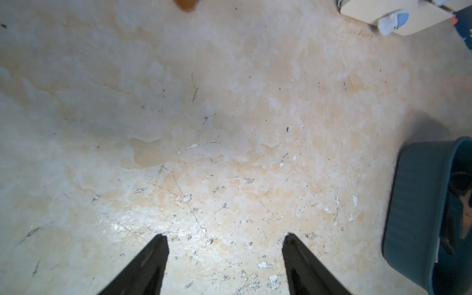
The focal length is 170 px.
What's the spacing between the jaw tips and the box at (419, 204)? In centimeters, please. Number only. 34.5
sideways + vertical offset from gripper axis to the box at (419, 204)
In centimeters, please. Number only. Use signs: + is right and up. 30.1, -10.5
